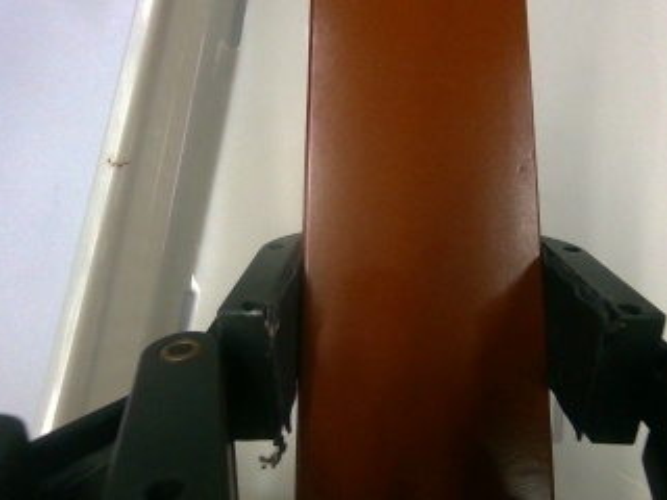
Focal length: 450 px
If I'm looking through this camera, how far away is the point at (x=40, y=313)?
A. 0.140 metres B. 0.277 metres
A.
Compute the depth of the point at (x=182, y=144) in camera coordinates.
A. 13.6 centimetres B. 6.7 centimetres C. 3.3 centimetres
A.
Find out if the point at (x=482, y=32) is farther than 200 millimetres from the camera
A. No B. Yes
A.
